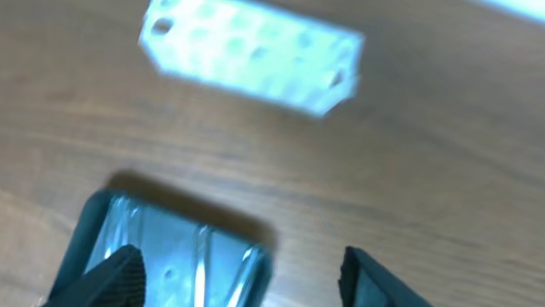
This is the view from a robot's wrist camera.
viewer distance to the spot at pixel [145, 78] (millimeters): 376
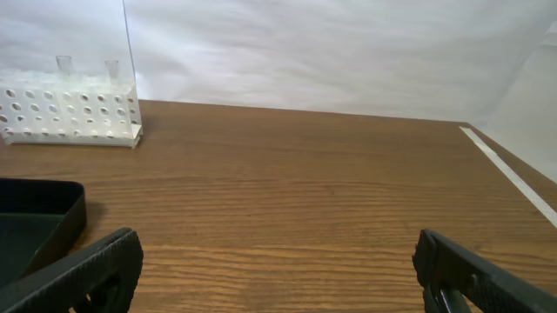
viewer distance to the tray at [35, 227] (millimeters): 296
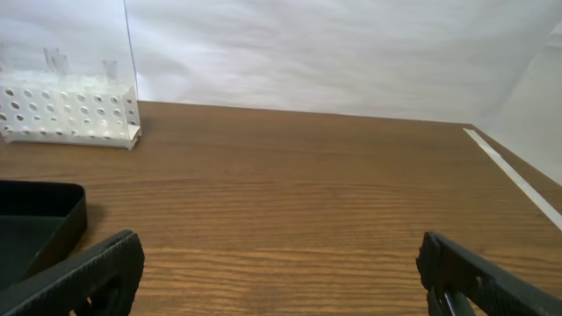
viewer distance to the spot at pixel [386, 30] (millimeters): 563
